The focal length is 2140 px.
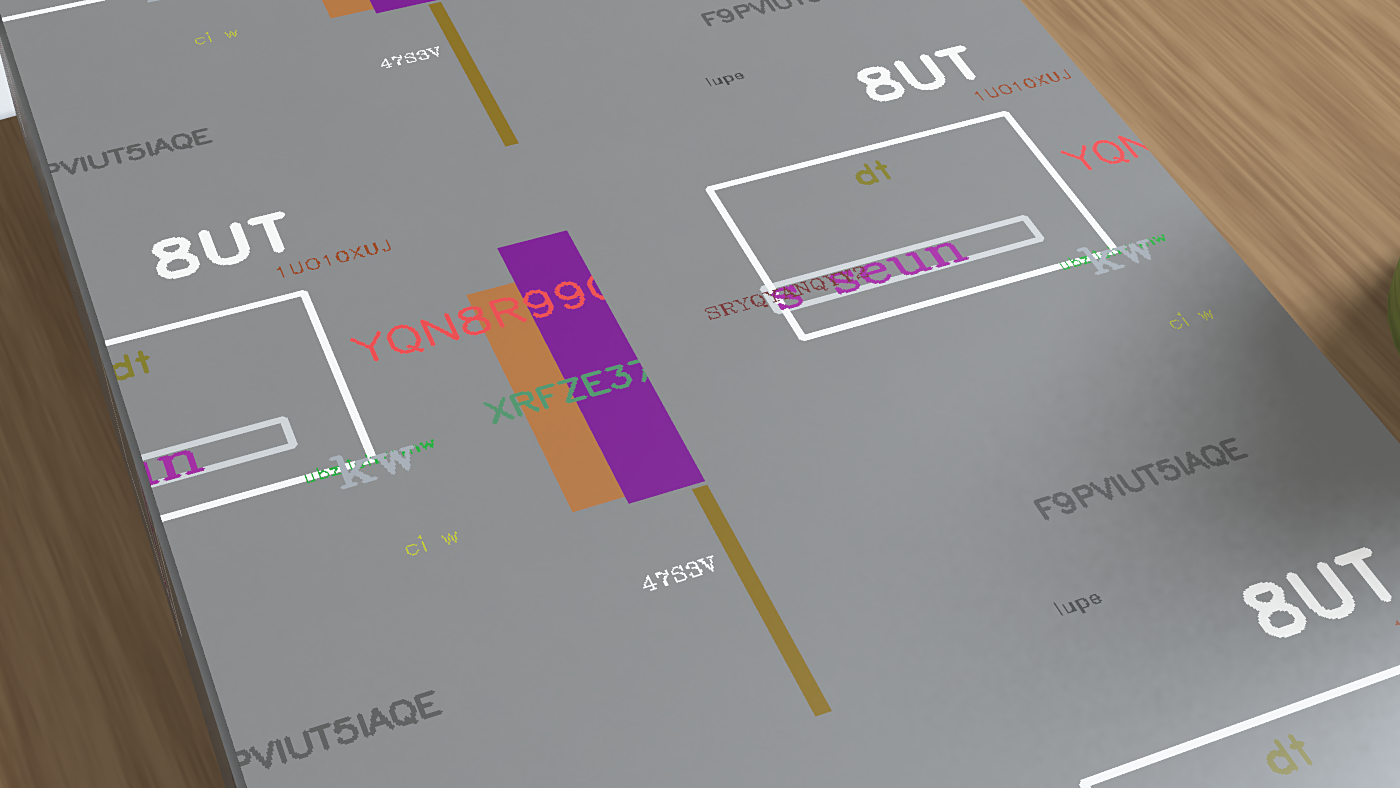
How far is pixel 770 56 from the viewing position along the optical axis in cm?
32.4

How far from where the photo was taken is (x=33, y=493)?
1.000ft

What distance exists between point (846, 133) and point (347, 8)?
8.1cm

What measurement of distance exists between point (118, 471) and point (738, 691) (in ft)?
0.367

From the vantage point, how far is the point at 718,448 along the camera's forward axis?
0.882 ft

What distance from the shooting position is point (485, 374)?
10.89 inches

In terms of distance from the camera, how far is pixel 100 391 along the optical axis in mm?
319

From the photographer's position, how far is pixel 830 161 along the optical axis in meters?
0.308

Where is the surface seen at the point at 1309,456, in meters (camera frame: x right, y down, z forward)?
(0.077, 0.008, 0.271)

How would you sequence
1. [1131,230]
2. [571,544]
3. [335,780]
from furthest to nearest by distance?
[1131,230]
[571,544]
[335,780]

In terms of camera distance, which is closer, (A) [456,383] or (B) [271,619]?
(B) [271,619]

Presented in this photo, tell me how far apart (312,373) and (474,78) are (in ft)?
0.209

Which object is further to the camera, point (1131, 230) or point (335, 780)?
point (1131, 230)

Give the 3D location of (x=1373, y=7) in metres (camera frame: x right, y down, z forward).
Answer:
(0.124, -0.071, 0.394)

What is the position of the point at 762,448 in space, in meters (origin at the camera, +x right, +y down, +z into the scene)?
(0.008, 0.007, 0.269)

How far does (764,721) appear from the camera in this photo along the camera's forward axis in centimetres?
24.1

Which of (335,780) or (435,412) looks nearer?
(335,780)

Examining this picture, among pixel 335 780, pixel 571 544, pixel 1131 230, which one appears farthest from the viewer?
pixel 1131 230

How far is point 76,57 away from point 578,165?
79 mm

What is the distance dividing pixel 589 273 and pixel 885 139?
0.169 feet

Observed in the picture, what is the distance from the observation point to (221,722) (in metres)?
0.240

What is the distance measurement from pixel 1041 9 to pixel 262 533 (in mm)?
196

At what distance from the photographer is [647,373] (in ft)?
0.910
